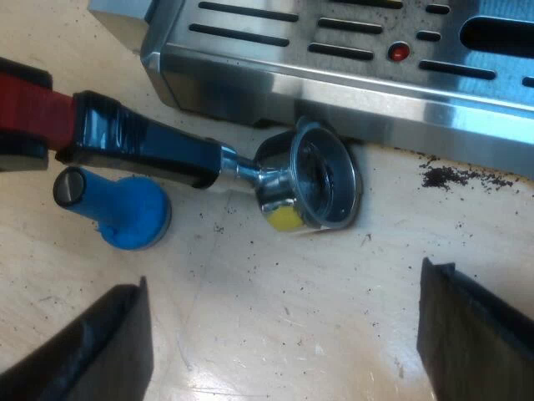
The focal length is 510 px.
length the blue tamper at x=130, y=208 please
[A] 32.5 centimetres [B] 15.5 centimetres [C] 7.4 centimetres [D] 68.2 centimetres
C
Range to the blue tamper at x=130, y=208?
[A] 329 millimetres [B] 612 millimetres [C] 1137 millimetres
A
